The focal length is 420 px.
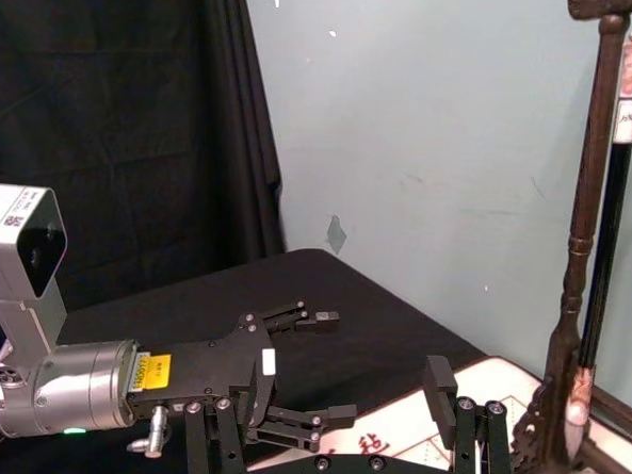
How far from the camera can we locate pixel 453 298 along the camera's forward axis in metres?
0.51

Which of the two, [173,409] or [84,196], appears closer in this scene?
[173,409]

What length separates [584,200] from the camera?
23.9cm

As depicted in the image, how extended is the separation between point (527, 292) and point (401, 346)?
156 mm

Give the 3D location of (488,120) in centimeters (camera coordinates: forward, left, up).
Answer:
(40.4, -16.8, 11.3)

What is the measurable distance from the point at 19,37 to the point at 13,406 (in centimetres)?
64.8

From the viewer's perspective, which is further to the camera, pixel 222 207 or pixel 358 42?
pixel 222 207

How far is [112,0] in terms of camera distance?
718mm

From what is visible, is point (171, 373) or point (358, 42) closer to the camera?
point (171, 373)

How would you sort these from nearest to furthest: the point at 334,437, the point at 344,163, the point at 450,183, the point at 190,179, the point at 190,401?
the point at 190,401 < the point at 334,437 < the point at 450,183 < the point at 344,163 < the point at 190,179

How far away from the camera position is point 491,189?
16.63 inches

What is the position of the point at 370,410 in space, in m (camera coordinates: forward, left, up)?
(0.410, -0.053, -0.171)

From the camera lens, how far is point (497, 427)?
12.6 cm

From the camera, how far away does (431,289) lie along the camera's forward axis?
0.55m

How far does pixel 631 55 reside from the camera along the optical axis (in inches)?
7.33

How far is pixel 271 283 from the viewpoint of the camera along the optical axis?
687mm

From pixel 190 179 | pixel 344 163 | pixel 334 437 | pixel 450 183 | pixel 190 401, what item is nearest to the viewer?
pixel 190 401

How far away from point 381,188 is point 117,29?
0.55m

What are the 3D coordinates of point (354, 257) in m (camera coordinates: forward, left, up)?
(0.707, -0.065, -0.034)

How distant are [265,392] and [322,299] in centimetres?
34.8

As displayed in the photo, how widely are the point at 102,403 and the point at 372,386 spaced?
269 millimetres

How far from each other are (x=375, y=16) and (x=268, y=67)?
1.159 feet

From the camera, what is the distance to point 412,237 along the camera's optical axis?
55.4cm
